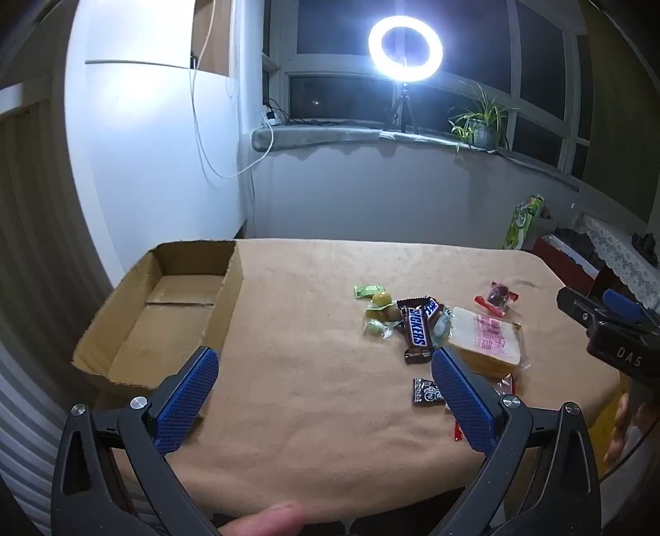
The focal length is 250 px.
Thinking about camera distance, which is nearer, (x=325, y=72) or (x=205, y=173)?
(x=205, y=173)

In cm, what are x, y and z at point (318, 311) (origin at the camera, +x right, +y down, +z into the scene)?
(-0.7, 5.0, 34.2)

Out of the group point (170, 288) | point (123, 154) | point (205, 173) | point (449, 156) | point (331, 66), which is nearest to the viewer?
point (123, 154)

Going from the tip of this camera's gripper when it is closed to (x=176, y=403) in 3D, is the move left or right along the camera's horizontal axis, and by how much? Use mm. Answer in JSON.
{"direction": "left", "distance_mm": 49}

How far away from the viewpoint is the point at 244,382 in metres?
0.25

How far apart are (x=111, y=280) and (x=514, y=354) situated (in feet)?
1.73

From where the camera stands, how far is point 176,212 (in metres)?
0.45

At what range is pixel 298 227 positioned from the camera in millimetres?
933

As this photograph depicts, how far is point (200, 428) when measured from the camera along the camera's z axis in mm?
196

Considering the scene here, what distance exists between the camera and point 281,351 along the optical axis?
11.19 inches

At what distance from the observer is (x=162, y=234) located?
40.5cm

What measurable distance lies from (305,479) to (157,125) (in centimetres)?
55.0

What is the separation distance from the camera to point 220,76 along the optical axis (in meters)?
0.50

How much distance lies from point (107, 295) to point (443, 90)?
1.85m

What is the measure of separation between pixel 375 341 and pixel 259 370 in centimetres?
14.2

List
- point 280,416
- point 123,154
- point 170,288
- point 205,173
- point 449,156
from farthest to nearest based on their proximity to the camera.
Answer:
point 449,156 > point 205,173 > point 170,288 > point 123,154 > point 280,416

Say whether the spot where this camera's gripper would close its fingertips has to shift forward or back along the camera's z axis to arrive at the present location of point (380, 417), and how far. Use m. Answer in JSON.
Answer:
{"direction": "forward", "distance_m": 0.087}

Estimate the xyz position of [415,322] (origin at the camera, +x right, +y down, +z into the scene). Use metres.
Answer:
(0.109, 0.057, 0.287)

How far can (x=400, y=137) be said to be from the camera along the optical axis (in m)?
0.73

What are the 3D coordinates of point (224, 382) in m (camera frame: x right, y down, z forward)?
(-0.109, 0.118, 0.244)

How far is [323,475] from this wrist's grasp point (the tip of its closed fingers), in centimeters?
14.5

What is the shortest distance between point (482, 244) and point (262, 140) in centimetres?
97.5

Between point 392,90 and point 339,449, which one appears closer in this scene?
point 339,449

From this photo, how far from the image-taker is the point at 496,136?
0.69 metres

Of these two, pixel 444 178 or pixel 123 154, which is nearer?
pixel 123 154

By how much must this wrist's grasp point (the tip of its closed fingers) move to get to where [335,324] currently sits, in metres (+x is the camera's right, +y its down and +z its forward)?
(0.014, 0.030, 0.191)

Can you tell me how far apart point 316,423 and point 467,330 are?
20.1 centimetres
